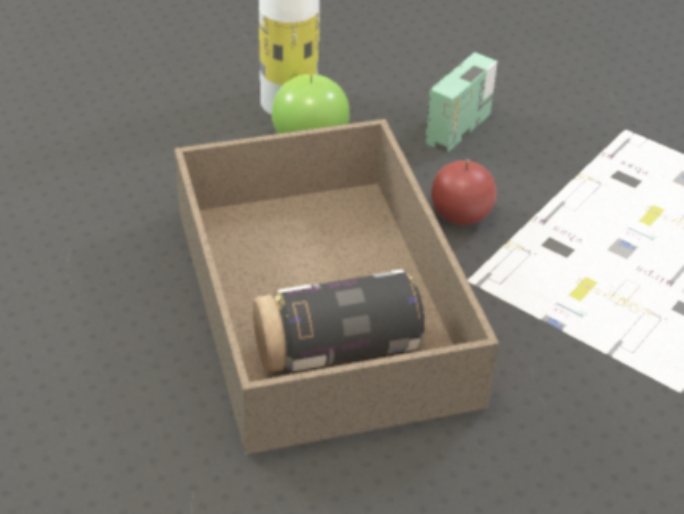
<question>At what distance from the camera does the jar at (339, 322) appear? A rough figure will do.</question>
<answer>98 cm</answer>
<question>At what distance from the camera does point (474, 70) appear? A rough figure will do.</question>
<answer>124 cm</answer>
<question>At what distance from the camera does the bottle at (288, 2) appear? A rough figure will do.</question>
<answer>119 cm</answer>
<question>At what distance from the camera does point (417, 331) appear? A rough figure will do.</question>
<answer>100 cm</answer>
<question>At what distance from the camera does point (323, 317) appear? A rough figure will do.</question>
<answer>98 cm</answer>
<question>At what distance from the camera does the box at (460, 102) appear? A rough figure will do.</question>
<answer>122 cm</answer>
<question>What depth does the camera see point (353, 315) at? A rough figure will do.</question>
<answer>98 cm</answer>
<question>Distance of point (635, 299) from the lens? A rough figure will do.</question>
<answer>109 cm</answer>
